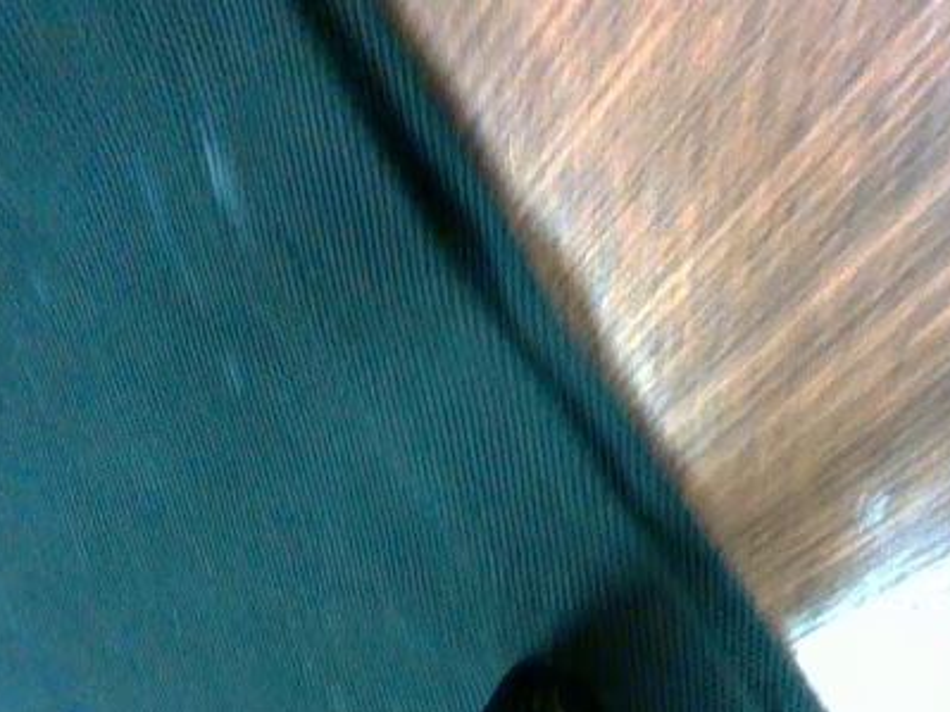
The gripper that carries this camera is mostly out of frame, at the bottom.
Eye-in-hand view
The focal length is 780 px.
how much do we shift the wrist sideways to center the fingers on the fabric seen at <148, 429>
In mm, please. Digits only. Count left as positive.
50

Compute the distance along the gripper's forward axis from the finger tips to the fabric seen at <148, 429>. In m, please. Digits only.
0.016

